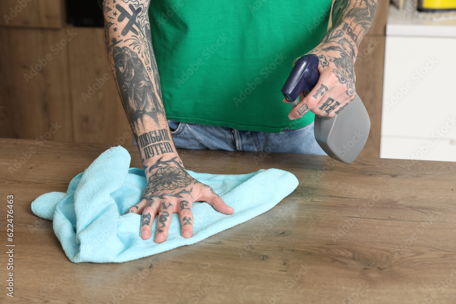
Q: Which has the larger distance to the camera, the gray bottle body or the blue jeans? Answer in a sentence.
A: I think the blue jeans.
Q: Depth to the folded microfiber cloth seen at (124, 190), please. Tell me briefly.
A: Roughly 0.97 m from the viewpoint.
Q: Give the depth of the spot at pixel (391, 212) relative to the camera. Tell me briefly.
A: About 0.95 m.
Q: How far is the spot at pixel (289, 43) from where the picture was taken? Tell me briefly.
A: Looks like 1.21 m.
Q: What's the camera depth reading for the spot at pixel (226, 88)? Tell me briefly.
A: About 1.25 m from the camera.
